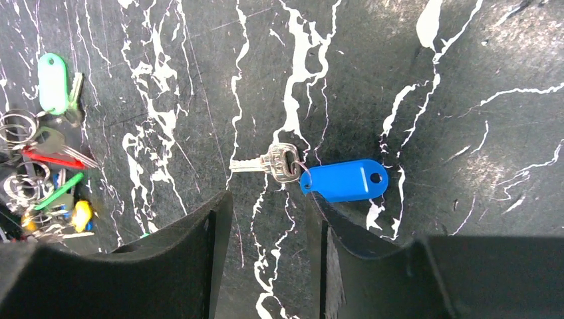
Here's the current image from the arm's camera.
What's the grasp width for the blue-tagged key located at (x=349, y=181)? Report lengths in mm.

Something like 21 millimeters.

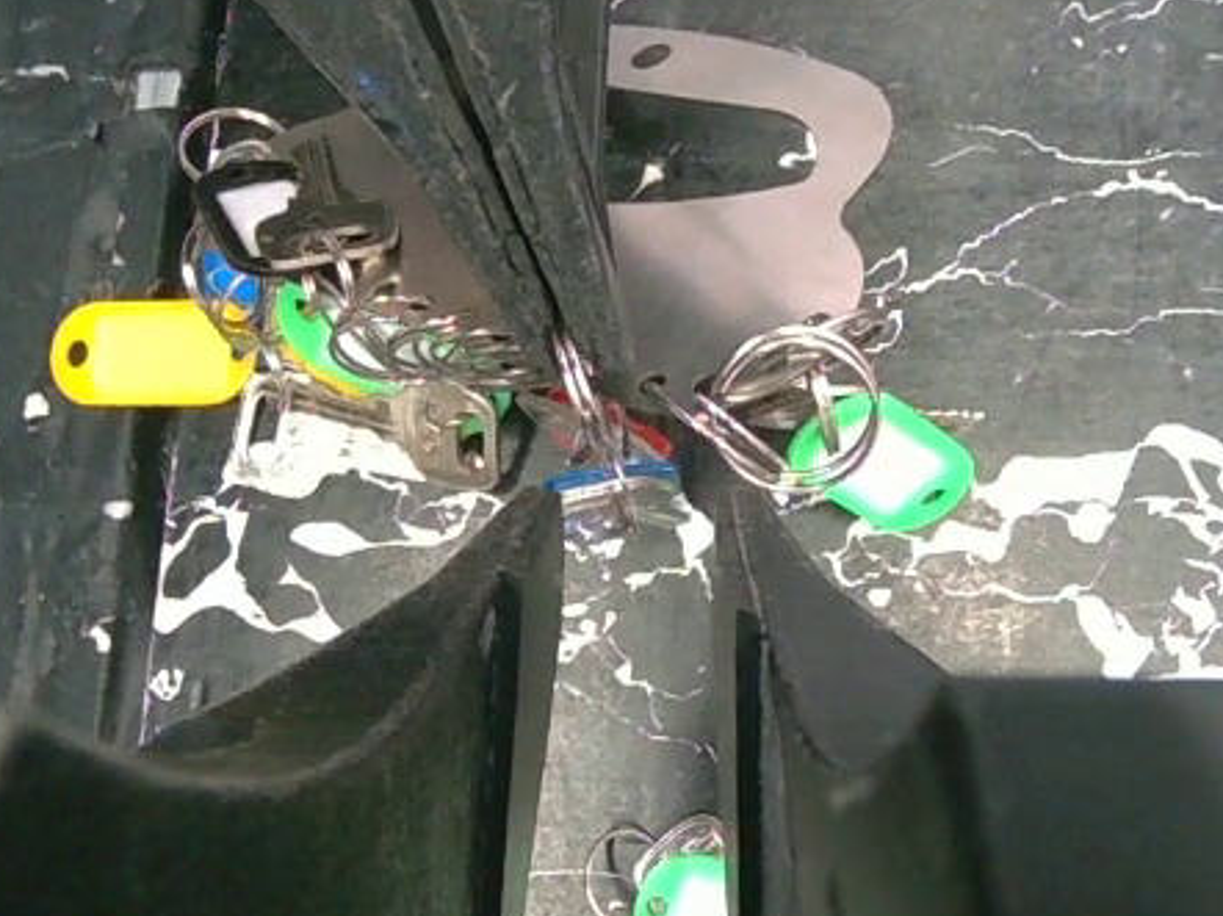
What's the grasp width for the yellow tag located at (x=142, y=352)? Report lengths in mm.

Something like 21 millimeters.

